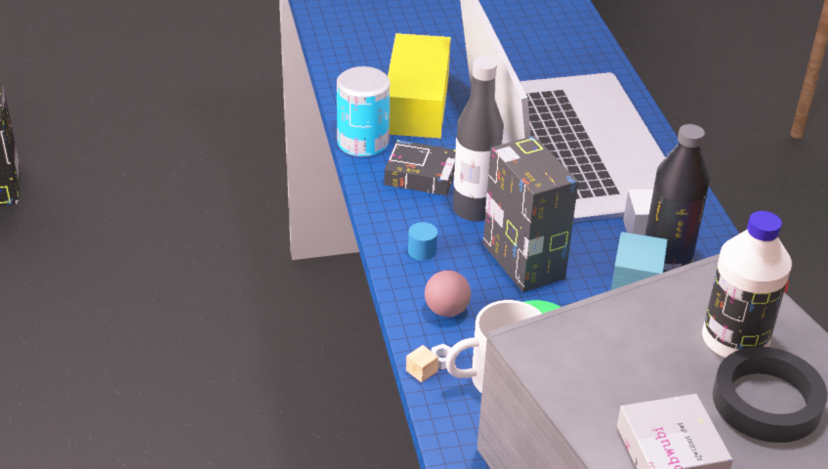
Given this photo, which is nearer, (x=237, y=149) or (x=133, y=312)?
(x=133, y=312)

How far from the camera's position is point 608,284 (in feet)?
5.439

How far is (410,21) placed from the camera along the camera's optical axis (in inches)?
84.75

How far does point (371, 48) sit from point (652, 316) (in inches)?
34.62

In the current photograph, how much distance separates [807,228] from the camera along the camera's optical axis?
2.776m

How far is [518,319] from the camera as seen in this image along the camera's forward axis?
1.518 meters

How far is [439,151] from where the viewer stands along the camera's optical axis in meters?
1.822

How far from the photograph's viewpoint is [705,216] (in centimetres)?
177.1

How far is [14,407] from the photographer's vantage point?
232.1 centimetres

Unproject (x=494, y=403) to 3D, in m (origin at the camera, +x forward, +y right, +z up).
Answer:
(1.359, 0.084, -0.176)

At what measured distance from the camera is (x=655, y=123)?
1.940 m

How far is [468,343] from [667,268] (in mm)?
336

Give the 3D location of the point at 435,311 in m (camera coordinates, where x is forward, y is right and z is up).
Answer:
(1.582, 0.027, -0.093)

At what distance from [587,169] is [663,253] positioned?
0.271 meters

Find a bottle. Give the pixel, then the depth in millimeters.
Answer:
(748, 287), 1251 millimeters

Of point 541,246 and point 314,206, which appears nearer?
point 541,246

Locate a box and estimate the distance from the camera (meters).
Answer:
[421, 167], 1.792 meters

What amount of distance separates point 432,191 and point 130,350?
0.899 m

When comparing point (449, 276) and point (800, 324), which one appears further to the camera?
point (449, 276)
